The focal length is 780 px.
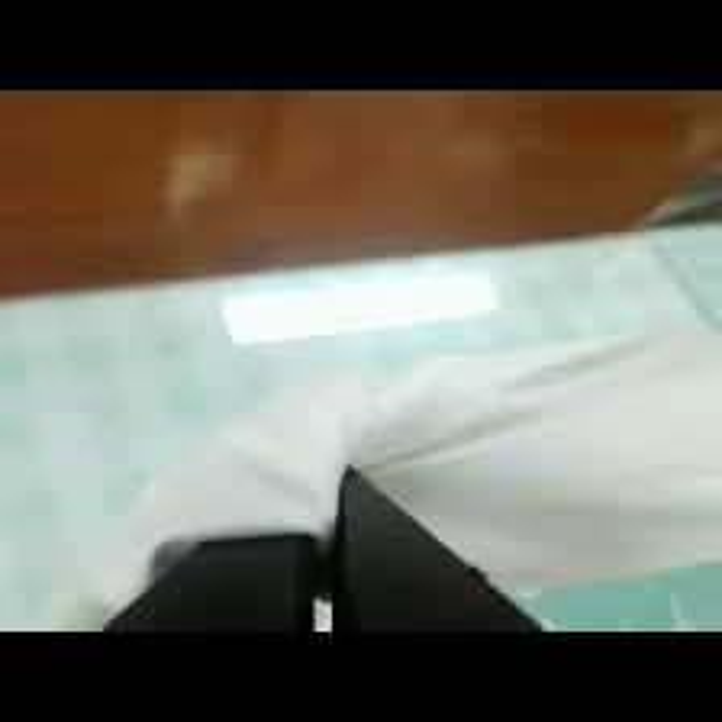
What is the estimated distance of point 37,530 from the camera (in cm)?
63.1

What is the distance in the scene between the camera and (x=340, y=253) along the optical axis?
34.54 inches

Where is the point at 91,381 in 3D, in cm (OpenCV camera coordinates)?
(-22.9, 0.8, 72.4)

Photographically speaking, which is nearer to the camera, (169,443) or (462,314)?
(169,443)

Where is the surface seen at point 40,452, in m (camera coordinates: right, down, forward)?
(-0.256, 0.069, 0.671)

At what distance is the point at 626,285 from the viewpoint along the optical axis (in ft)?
3.29

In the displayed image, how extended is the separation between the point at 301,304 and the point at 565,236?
39.8 cm

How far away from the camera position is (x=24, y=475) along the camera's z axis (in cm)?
65.6

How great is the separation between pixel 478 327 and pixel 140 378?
38.7 centimetres

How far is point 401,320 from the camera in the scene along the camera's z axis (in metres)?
0.87

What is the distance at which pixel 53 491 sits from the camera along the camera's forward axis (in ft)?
2.14

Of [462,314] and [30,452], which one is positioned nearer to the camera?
[30,452]

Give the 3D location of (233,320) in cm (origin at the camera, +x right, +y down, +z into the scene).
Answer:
(-10.7, -5.5, 81.1)

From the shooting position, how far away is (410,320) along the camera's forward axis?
873mm

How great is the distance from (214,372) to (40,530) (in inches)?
8.76

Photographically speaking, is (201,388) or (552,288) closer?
(201,388)

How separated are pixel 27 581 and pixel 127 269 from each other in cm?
31.8

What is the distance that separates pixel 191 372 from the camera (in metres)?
0.76

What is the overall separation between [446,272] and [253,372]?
0.29 metres

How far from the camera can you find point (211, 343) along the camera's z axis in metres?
0.79

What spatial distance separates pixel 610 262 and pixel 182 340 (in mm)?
581
